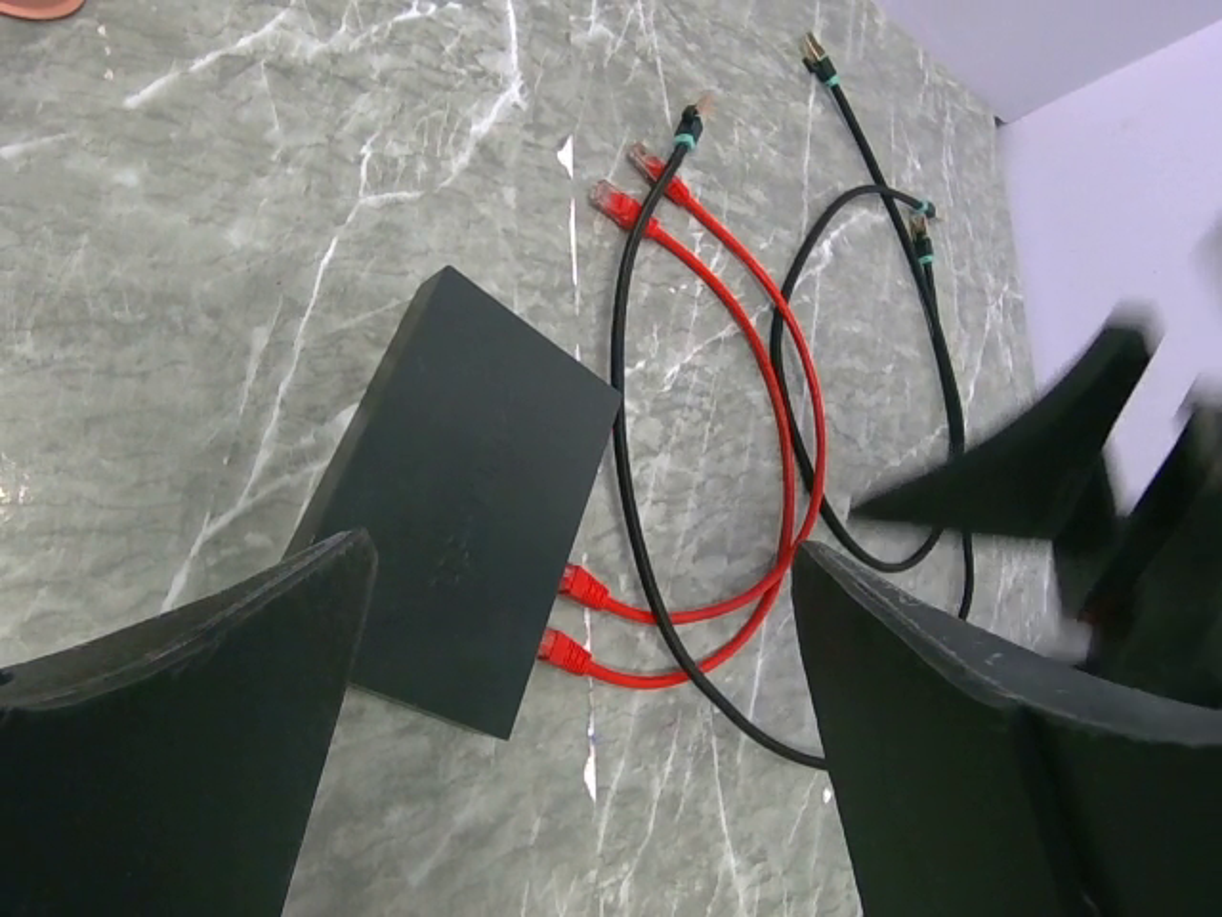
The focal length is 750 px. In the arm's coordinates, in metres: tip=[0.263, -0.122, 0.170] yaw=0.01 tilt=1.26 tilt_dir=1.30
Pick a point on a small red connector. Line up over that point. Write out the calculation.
Small red connector: at (562, 650)
Going straight down, the gripper lands at: (303, 602)
Error right in the image ≈ 0.104 m
Error up in the image ≈ -0.013 m
Image right, in the arm's axes = (cos(yaw), sin(yaw)) = (cos(0.01), sin(0.01)) = (1.000, 0.010)
Image up, in the arm's axes = (-sin(yaw), cos(yaw)) = (-0.010, 1.000)
Move = error right × image right + error up × image up = 0.104 × (1.000, 0.010) + (-0.013) × (-0.010, 1.000) = (0.104, -0.012) m
New position = tip + move = (0.263, -0.122) + (0.104, -0.012) = (0.367, -0.134) m
Length of the move = √(0.104² + (-0.012)²) = 0.105 m
Lined up before the move (within 0.02 m)? 0.105 ≥ 0.02, so no
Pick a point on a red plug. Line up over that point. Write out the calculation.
Red plug: at (646, 163)
Going straight down, the gripper lands at: (303, 602)
Error right in the image ≈ 0.154 m
Error up in the image ≈ 0.254 m
Image right, in the arm's axes = (cos(yaw), sin(yaw)) = (cos(0.01), sin(0.01)) = (1.000, 0.010)
Image up, in the arm's axes = (-sin(yaw), cos(yaw)) = (-0.010, 1.000)
Move = error right × image right + error up × image up = 0.154 × (1.000, 0.010) + 0.254 × (-0.010, 1.000) = (0.151, 0.256) m
New position = tip + move = (0.263, -0.122) + (0.151, 0.256) = (0.414, 0.134) m
Length of the move = √(0.151² + 0.256²) = 0.297 m
Lined up before the move (within 0.02 m)? 0.297 ≥ 0.02, so no
